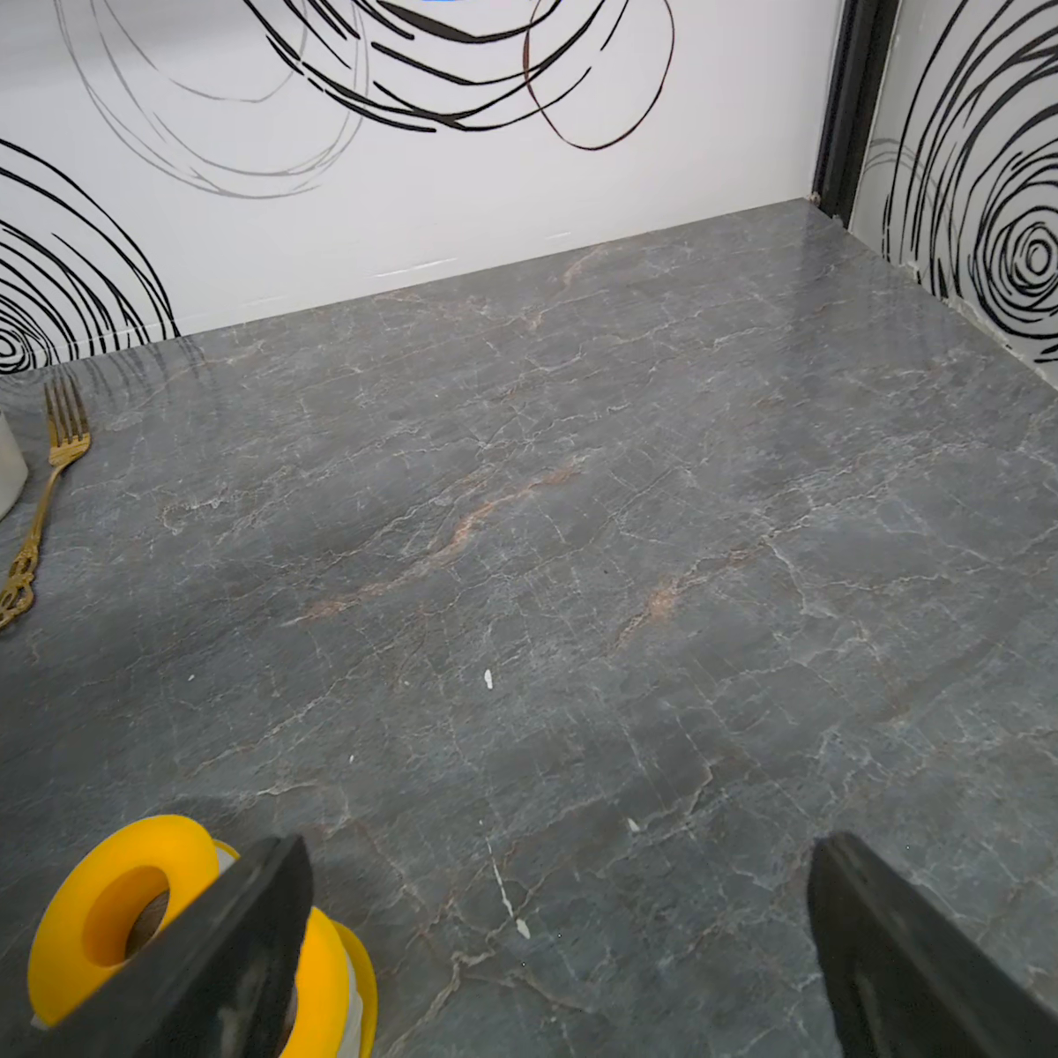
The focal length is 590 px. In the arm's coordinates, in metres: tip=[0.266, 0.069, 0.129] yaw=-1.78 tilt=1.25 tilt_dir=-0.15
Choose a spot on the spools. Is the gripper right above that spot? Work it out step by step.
Spools: pixel (114, 853)
Spot straight below the gripper: (632, 1005)
Offset right in the picture: about -0.174 m
Offset up in the picture: about 0.038 m
Picture right, in the arm's axes = (cos(yaw), sin(yaw)) = (cos(-1.78), sin(-1.78)) = (-0.208, -0.978)
Picture up, in the arm's axes = (-sin(yaw), cos(yaw)) = (0.978, -0.208)
Move = offset right * picture right + offset up * picture up = -0.174 * (-0.208, -0.978) + 0.038 * (0.978, -0.208) = (0.073, 0.162) m
New position = tip + move = (0.266, 0.069) + (0.073, 0.162) = (0.339, 0.231) m
Distance to move = sqrt(0.073^2 + 0.162^2) = 0.178 m
Lined up (within 0.02 m)? 0.178 >= 0.02, so no
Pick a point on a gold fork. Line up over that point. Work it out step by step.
Gold fork: pixel (40, 522)
Spot straight below the gripper: (632, 1005)
Offset right in the picture: about -0.343 m
Offset up in the picture: about 0.225 m
Picture right, in the arm's axes = (cos(yaw), sin(yaw)) = (cos(-1.78), sin(-1.78)) = (-0.208, -0.978)
Picture up, in the arm's axes = (-sin(yaw), cos(yaw)) = (0.978, -0.208)
Move = offset right * picture right + offset up * picture up = -0.343 * (-0.208, -0.978) + 0.225 * (0.978, -0.208) = (0.291, 0.289) m
New position = tip + move = (0.266, 0.069) + (0.291, 0.289) = (0.557, 0.358) m
Distance to move = sqrt(0.291^2 + 0.289^2) = 0.410 m
Already lined up (within 0.02 m)? 0.410 >= 0.02, so no
